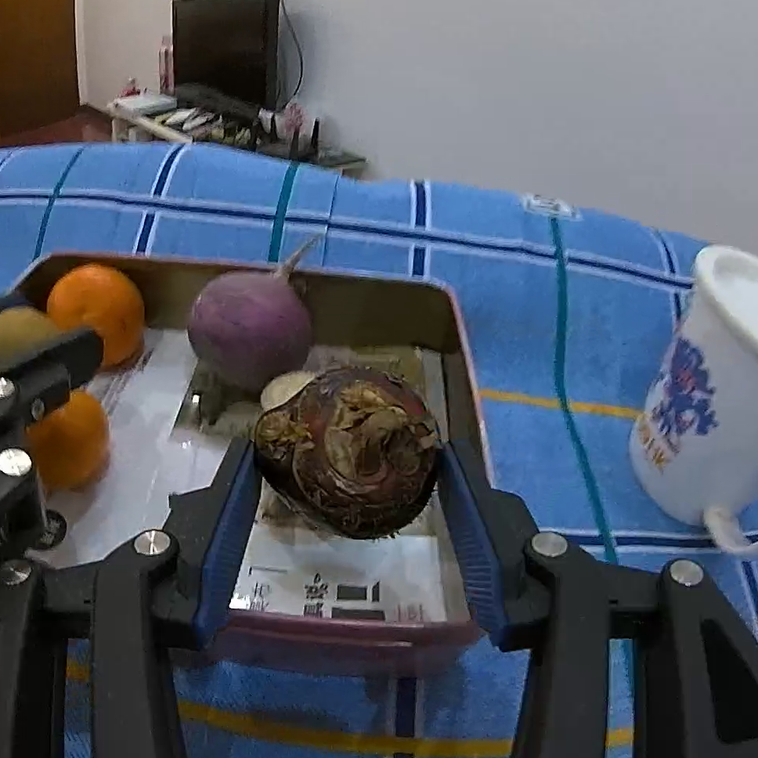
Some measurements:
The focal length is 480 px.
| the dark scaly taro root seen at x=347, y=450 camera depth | 10.4 centimeters |
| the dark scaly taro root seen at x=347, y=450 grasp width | 4.0 centimeters |
